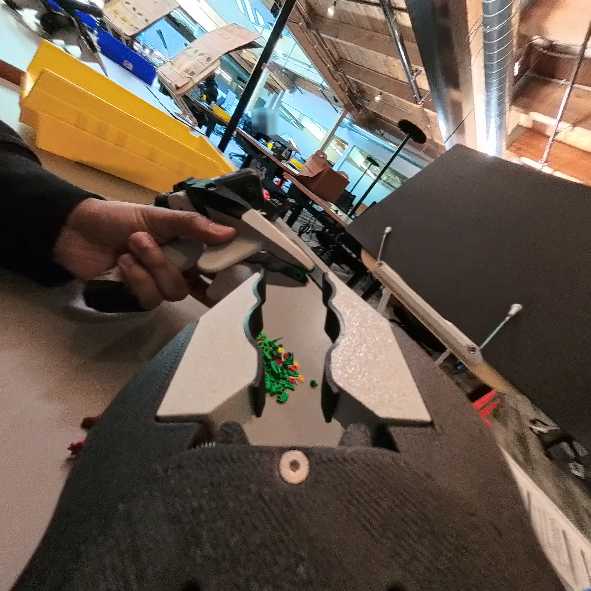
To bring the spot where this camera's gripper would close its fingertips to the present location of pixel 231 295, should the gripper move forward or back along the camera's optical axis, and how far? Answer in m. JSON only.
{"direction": "back", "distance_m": 0.043}

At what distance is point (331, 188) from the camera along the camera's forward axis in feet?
7.99

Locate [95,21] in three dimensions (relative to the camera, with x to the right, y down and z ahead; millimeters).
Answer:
(-1453, -1990, 1800)

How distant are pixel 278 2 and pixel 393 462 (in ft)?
22.90

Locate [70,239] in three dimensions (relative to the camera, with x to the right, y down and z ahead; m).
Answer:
(-0.168, -0.042, 0.186)

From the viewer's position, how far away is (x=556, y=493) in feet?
7.55

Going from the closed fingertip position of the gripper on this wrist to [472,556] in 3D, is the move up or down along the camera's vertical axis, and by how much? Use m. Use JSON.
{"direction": "down", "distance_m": 0.056}

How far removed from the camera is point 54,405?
153mm

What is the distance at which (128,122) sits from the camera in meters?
0.37

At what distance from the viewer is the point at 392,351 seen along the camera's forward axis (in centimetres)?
8.2

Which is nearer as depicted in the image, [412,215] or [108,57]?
[412,215]

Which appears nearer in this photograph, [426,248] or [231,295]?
[231,295]

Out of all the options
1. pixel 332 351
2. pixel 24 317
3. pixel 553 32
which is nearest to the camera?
pixel 332 351

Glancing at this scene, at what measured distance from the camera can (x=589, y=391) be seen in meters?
0.28

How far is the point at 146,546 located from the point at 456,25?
13.258 feet

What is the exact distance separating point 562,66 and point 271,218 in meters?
4.60

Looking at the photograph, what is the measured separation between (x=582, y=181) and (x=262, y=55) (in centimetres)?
522.5

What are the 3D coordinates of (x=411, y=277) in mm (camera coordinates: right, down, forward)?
(198, -31, 423)

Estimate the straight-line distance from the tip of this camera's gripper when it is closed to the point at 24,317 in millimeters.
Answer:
200

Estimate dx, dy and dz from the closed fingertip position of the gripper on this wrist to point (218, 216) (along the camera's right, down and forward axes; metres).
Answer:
(-0.060, -0.047, 0.041)

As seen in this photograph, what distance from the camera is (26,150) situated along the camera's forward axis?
202 mm

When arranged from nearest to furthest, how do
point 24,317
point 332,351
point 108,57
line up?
point 332,351
point 24,317
point 108,57

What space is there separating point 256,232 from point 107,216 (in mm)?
114

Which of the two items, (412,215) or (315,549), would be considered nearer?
(315,549)

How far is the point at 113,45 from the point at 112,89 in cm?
149.8

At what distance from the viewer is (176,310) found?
0.891ft

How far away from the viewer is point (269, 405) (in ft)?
0.82
